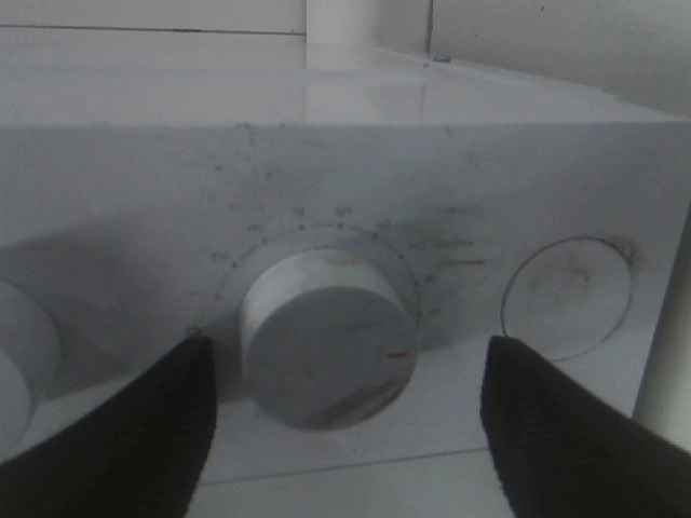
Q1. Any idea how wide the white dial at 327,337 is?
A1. 1.4 inches

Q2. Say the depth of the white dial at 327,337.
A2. 4.3 inches

